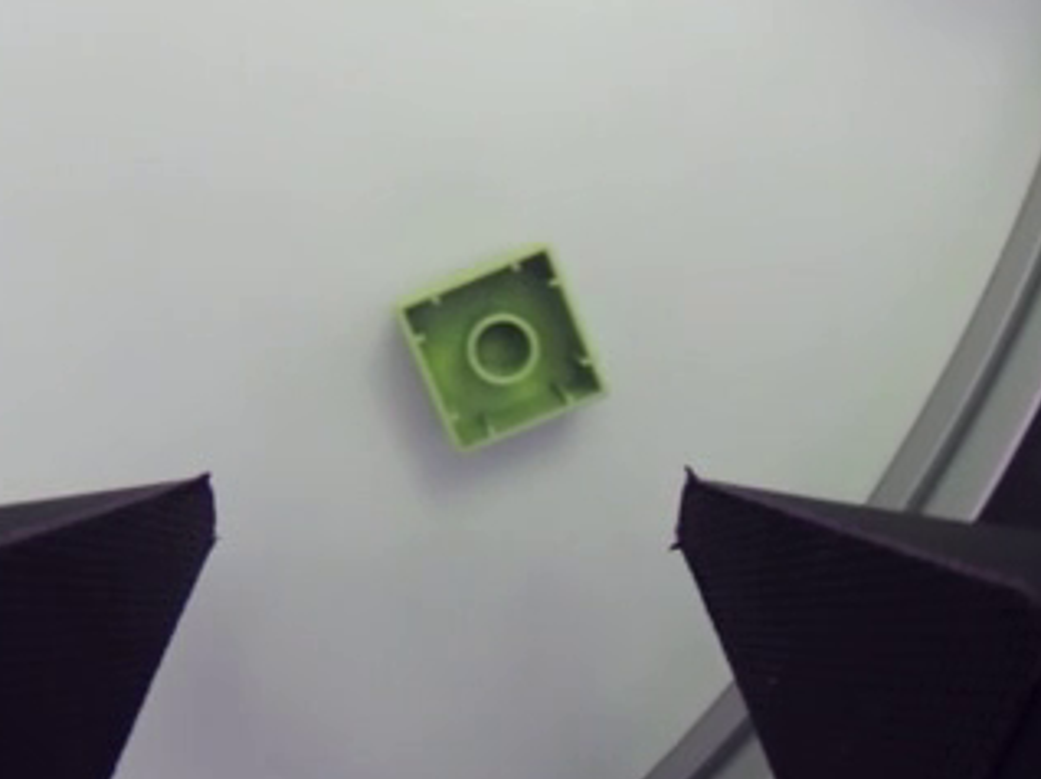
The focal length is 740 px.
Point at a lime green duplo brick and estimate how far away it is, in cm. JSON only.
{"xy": [499, 345], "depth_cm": 14.4}
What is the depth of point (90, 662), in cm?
6.9
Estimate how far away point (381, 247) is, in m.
0.157
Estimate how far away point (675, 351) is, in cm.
15.9
